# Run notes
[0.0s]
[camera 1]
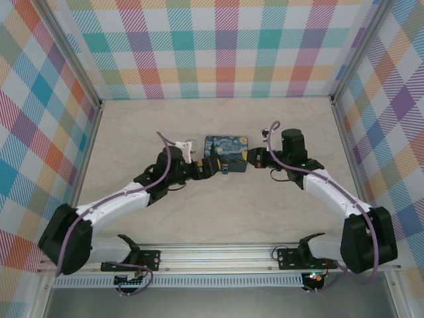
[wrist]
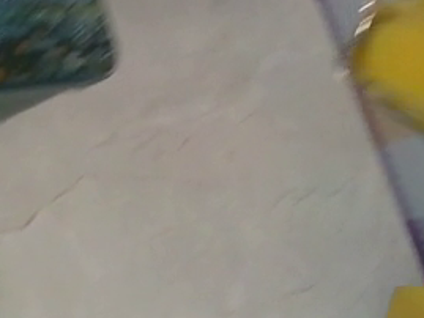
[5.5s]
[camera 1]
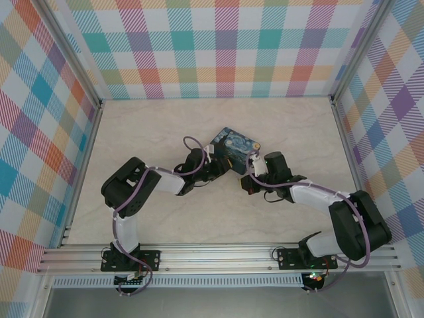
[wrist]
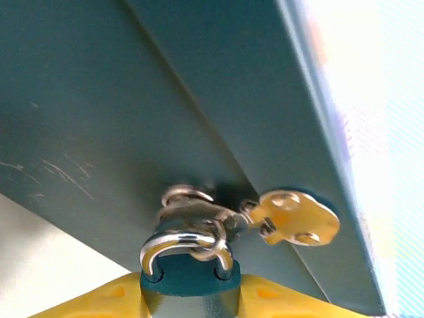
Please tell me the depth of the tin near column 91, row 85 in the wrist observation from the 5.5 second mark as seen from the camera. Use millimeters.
approx. 53 millimeters
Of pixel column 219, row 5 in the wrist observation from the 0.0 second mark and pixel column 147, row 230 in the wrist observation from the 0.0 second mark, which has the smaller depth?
pixel column 147, row 230 in the wrist observation from the 0.0 second mark
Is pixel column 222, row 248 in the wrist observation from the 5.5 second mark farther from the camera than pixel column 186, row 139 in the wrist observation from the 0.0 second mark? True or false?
false
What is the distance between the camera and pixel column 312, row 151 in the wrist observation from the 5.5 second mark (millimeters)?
approx. 57 millimeters
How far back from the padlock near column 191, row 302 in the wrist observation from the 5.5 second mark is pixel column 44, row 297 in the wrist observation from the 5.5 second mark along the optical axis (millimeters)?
approx. 26 millimeters
